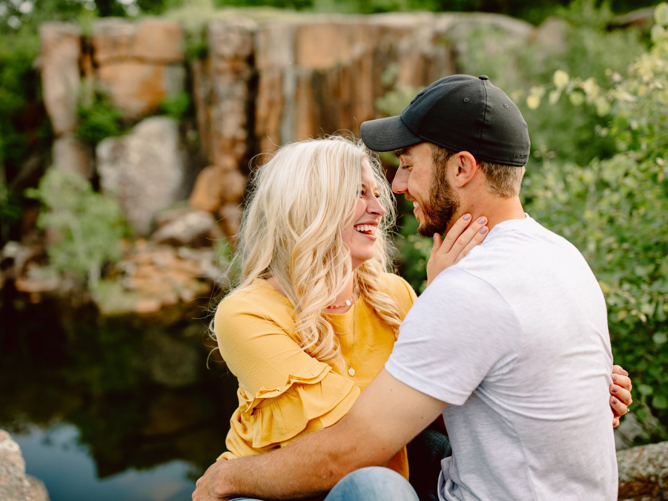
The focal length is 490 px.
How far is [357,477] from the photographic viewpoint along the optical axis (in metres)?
1.37

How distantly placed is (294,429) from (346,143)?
1.16 m

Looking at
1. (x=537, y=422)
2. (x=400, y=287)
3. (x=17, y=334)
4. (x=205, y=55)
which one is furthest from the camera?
(x=205, y=55)

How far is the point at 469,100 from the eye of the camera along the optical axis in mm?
1568

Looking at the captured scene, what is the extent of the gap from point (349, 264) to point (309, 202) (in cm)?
31

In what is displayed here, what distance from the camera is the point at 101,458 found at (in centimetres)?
689

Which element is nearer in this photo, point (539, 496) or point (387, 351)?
point (539, 496)

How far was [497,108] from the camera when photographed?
1.59 m

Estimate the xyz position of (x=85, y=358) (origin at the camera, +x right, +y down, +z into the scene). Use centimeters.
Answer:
(-488, 211, 967)

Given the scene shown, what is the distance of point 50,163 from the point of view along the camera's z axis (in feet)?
54.3

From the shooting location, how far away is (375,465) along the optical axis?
141 centimetres

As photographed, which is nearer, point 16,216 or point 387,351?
point 387,351

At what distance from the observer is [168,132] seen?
15.9 meters

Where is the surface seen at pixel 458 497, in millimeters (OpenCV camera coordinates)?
(373, 737, 1481)

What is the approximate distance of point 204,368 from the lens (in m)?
9.23

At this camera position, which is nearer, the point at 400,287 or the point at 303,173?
the point at 303,173

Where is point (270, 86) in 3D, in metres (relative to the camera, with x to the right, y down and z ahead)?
(-1.78, -4.59, 13.79)

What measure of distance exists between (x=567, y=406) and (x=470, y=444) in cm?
29

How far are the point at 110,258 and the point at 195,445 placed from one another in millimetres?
8263

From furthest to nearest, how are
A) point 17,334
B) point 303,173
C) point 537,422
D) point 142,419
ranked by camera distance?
point 17,334 > point 142,419 > point 303,173 > point 537,422

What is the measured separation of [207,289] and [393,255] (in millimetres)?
9776

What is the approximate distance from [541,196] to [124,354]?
28.6ft

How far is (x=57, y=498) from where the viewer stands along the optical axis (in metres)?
6.15
